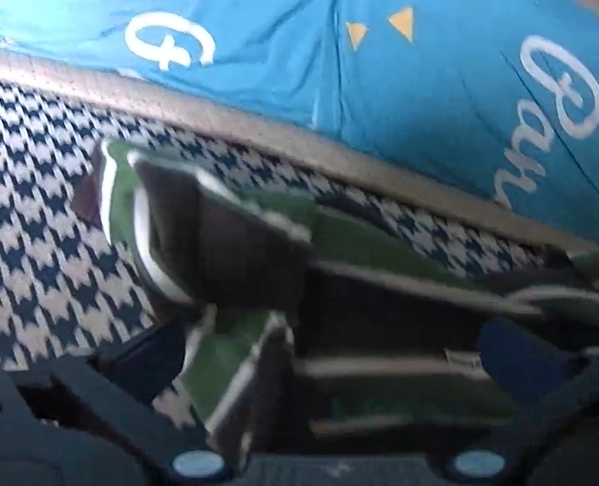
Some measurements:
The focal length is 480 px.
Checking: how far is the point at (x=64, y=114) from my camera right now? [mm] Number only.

320

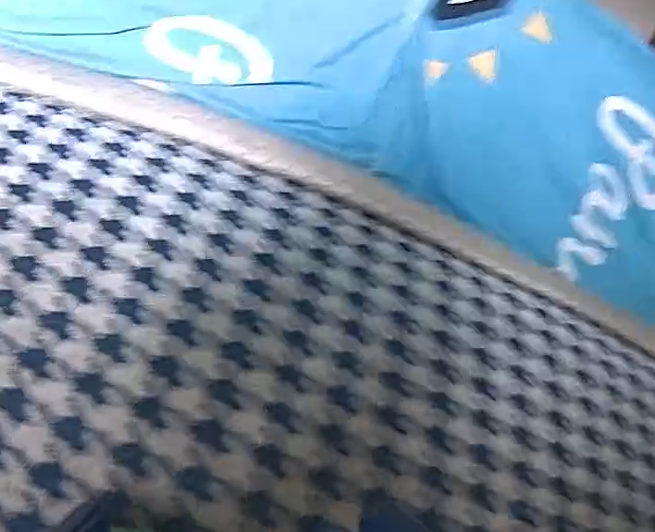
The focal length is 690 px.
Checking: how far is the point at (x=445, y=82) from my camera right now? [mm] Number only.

440

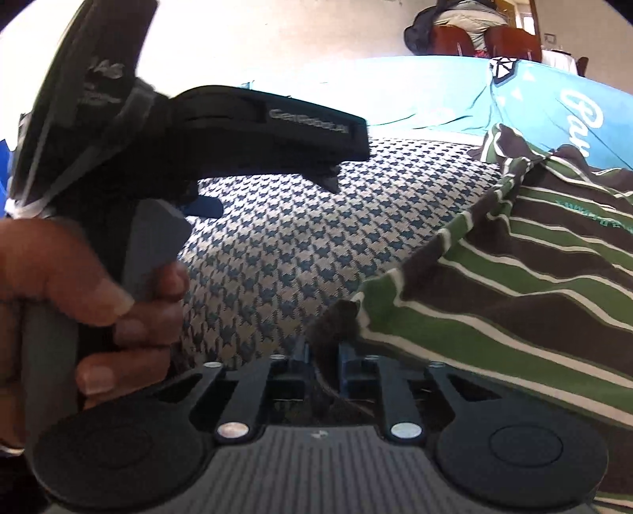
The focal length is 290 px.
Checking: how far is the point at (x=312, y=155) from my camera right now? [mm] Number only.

119

